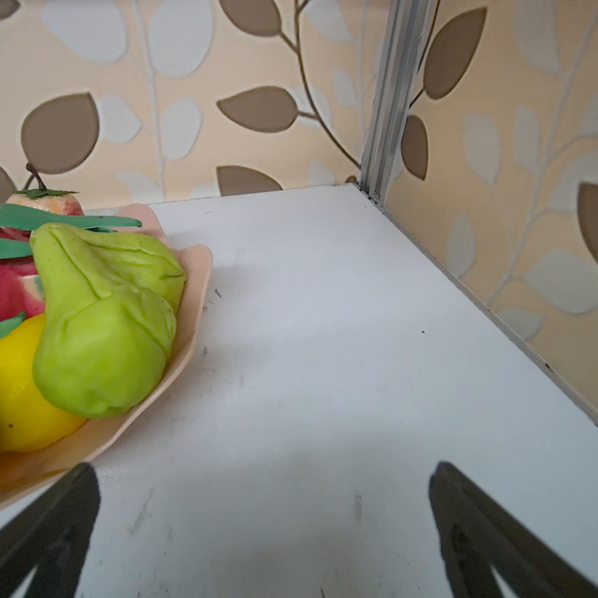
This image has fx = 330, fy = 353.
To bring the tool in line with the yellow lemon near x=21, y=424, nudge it left.
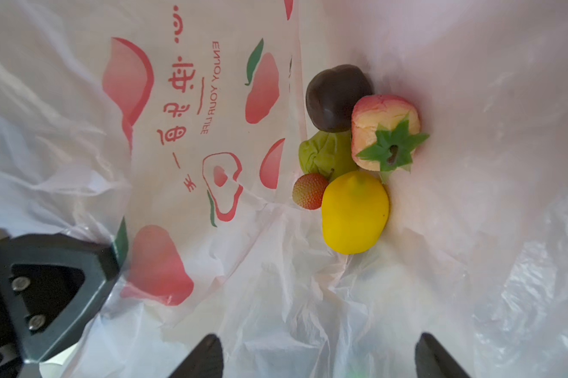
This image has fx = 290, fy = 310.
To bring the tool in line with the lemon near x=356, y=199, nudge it right.
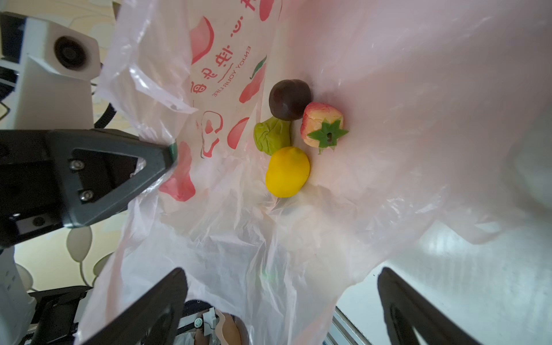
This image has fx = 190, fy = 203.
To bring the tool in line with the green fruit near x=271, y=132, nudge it left.
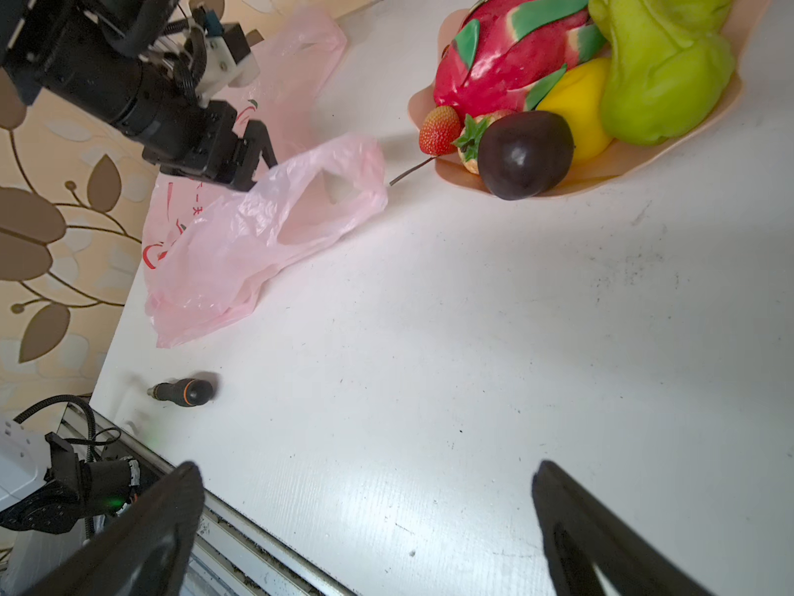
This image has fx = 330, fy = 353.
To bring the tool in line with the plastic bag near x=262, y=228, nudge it left.
